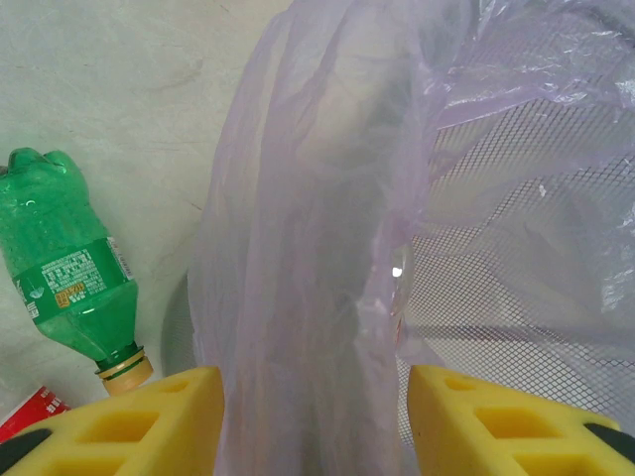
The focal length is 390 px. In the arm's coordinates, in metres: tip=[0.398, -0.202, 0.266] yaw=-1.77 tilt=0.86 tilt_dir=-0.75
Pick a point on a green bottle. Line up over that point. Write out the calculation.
Green bottle: pixel (74, 288)
Spot straight below the gripper: (146, 355)
Offset right in the picture ≈ -0.053 m
Offset up in the picture ≈ 0.040 m
Picture right, in the arm's axes = (cos(yaw), sin(yaw)) = (cos(-1.77), sin(-1.77)) = (-0.198, -0.980)
Picture up, in the arm's axes = (-sin(yaw), cos(yaw)) = (0.980, -0.198)
Move = offset right · picture right + offset up · picture up = -0.053 · (-0.198, -0.980) + 0.040 · (0.980, -0.198) = (0.050, 0.044) m
Goal = tip + move = (0.398, -0.202) + (0.050, 0.044) = (0.448, -0.158) m
Distance to move = √(0.050² + 0.044²) = 0.067 m
Lined up already (within 0.02 m)? 0.067 ≥ 0.02, so no
